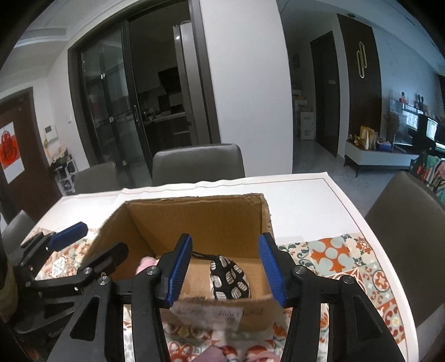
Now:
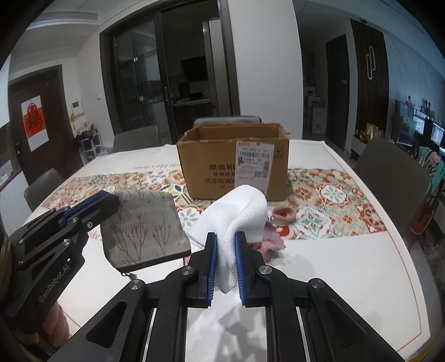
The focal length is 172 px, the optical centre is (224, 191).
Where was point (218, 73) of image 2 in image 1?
[192, 84]
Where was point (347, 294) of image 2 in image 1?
out of view
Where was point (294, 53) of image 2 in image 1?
[280, 54]
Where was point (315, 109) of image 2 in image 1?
[303, 114]
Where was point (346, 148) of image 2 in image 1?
[339, 154]
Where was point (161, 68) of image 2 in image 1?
[129, 84]
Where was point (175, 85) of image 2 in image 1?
[154, 98]
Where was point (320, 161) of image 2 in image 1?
[327, 218]
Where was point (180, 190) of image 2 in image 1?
hidden
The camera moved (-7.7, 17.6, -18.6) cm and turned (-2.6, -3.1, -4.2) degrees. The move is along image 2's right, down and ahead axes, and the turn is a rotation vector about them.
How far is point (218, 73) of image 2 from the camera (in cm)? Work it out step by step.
Same point in image 1: (192, 84)
Lens distortion: too large to triangulate
Depth by eye ~ 138.2 cm
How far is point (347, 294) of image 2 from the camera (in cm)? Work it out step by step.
Same point in image 1: out of view, so can't triangulate
Depth by eye ~ 17.7 cm
